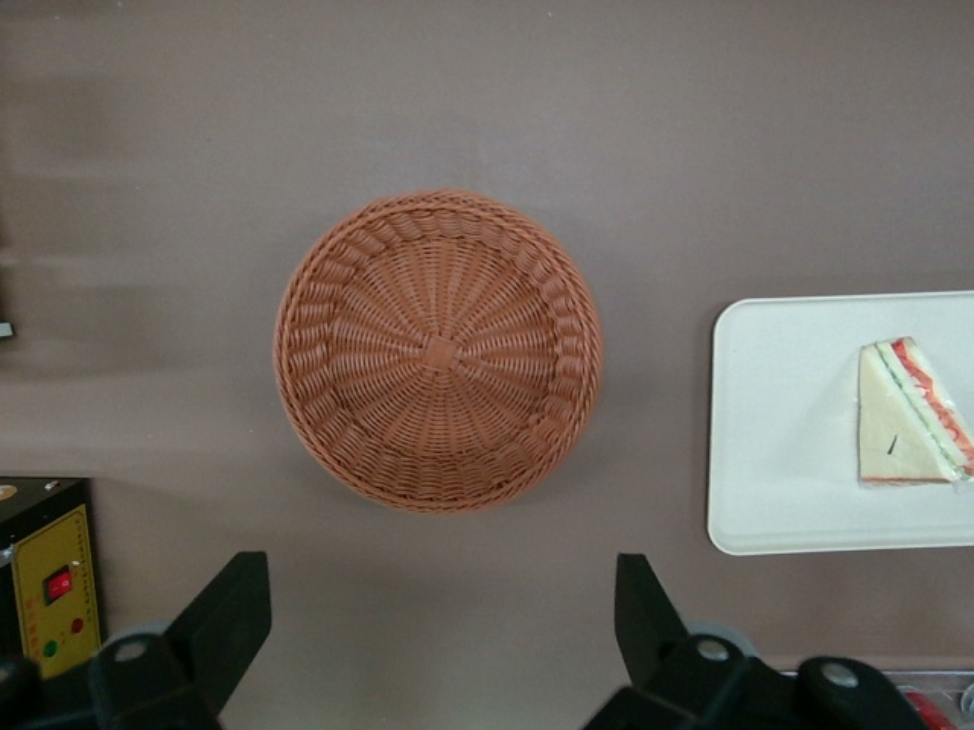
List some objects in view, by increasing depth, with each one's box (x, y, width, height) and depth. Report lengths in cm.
sandwich: [858, 338, 116, 146], 52.8 cm
black and yellow box: [0, 478, 103, 200], 54.8 cm
brown wicker basket: [274, 190, 329, 323], 56.6 cm
white rectangular tray: [708, 292, 266, 263], 59.9 cm

